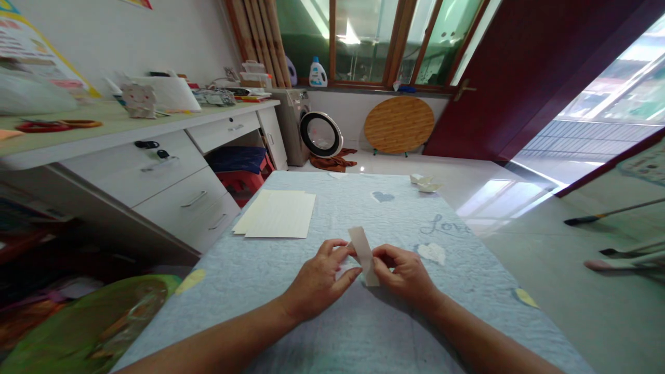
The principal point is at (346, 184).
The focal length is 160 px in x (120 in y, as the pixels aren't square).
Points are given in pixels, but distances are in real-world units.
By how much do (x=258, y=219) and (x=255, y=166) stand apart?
55.6 cm

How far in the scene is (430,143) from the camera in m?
2.22

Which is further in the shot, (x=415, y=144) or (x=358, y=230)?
(x=415, y=144)

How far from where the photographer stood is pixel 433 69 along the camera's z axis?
1.81 meters

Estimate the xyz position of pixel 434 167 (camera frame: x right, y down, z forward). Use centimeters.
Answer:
(103.5, -27.0, 189.4)

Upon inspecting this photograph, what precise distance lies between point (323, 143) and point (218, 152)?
32.98 inches

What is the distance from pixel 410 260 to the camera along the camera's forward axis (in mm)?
243

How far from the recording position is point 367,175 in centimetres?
63.5

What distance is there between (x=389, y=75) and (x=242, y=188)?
211.7 centimetres

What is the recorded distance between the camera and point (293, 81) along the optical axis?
1.67 metres

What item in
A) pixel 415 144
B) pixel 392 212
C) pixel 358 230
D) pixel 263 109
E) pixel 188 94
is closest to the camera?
pixel 358 230

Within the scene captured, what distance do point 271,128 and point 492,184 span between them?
3.71 meters

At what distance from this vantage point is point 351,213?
44.5 centimetres

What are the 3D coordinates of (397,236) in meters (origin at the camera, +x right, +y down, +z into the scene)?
(0.124, 0.166, 0.387)

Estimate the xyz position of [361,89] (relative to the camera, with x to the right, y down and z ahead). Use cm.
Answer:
(16.2, -131.8, 168.2)

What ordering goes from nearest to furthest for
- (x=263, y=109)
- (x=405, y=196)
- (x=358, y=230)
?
(x=358, y=230) → (x=405, y=196) → (x=263, y=109)

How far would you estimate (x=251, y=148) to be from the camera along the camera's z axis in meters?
0.97

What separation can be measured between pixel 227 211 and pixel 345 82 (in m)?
2.15

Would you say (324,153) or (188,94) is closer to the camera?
(188,94)

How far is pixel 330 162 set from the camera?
173.0 centimetres

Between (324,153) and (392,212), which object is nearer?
(392,212)

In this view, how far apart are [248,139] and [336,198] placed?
881mm

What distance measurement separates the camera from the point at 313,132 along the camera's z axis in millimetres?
1956
